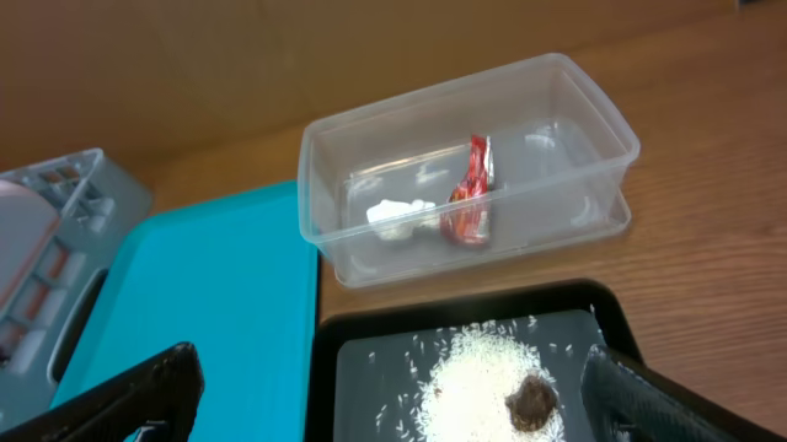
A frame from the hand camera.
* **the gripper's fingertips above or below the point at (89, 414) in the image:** above
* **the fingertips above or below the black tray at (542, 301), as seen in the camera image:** below
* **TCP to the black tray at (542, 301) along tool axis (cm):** 23.3
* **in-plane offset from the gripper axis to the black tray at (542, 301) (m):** 0.140 to the right / 0.151 down
